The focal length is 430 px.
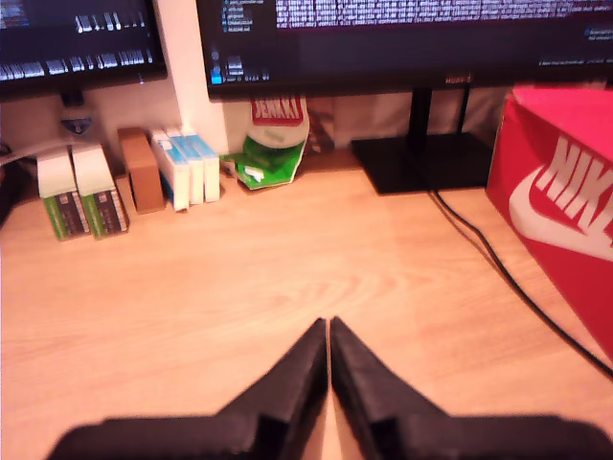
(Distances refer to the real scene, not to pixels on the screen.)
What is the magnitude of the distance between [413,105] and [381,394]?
57.1 cm

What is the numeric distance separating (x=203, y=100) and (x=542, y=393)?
0.52m

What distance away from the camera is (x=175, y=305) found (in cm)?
35.4

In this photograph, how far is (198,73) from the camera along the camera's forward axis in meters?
0.57

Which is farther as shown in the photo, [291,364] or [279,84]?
[279,84]

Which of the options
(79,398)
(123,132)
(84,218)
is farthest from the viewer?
(123,132)

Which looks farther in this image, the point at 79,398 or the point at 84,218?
the point at 84,218

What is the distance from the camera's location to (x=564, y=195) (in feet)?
1.17

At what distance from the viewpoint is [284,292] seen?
363mm

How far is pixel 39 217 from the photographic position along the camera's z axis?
1.601 ft

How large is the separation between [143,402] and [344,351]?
21.7cm

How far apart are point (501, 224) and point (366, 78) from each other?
8.51 inches

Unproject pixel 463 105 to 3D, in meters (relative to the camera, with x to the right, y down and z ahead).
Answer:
(0.217, -0.199, 0.649)

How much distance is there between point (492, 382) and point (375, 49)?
356mm

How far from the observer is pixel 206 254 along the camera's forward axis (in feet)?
1.37

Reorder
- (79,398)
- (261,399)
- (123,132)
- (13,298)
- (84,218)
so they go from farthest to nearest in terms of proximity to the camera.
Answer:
(123,132)
(84,218)
(13,298)
(79,398)
(261,399)

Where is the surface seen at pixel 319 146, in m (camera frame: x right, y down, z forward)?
(0.003, -0.137, 0.640)

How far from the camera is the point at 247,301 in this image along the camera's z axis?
0.35 meters

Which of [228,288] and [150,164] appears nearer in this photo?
[228,288]

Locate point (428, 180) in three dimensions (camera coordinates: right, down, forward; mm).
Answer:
(134, -70, 521)

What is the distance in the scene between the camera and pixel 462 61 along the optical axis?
484 mm

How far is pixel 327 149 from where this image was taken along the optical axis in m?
0.65

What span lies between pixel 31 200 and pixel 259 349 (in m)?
0.39
